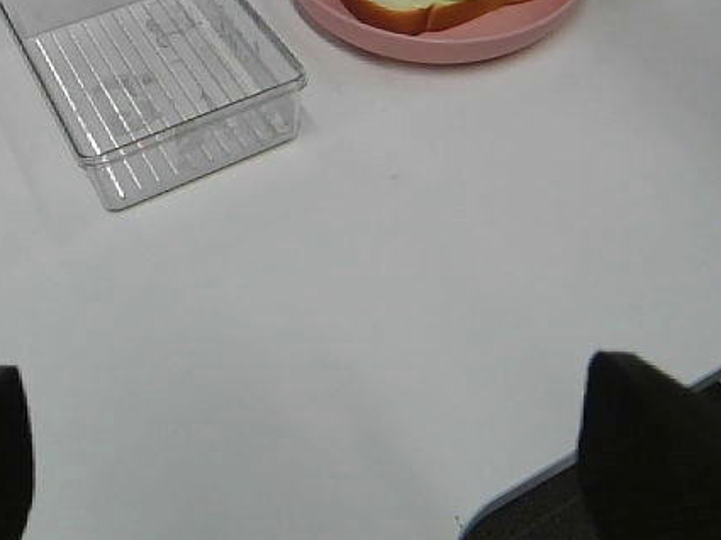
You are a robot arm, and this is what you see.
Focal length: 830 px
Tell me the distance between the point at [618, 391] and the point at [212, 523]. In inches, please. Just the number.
11.0
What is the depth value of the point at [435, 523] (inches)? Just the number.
14.3
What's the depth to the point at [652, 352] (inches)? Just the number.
16.4
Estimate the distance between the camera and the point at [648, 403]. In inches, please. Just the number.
4.1
